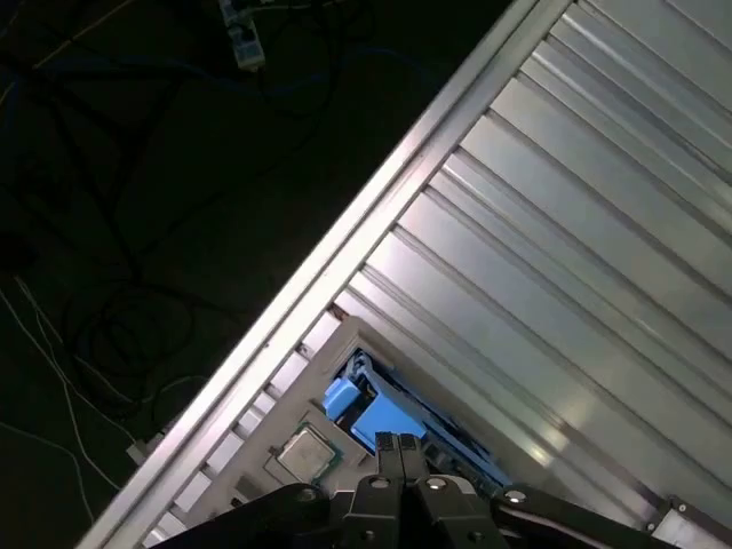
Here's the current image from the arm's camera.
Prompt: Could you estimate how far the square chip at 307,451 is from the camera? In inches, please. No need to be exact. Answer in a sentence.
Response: Seen from the camera, the square chip at 307,451 lies at a depth of 13 in.

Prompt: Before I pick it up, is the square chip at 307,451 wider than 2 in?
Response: nope

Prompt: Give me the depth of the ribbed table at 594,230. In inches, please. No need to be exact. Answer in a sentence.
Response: Along the camera's viewing axis, the ribbed table at 594,230 is 14 in out.

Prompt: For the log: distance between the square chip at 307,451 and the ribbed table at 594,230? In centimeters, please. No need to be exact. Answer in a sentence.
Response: Measured in 3D, the distance from the square chip at 307,451 to the ribbed table at 594,230 is 28 cm.

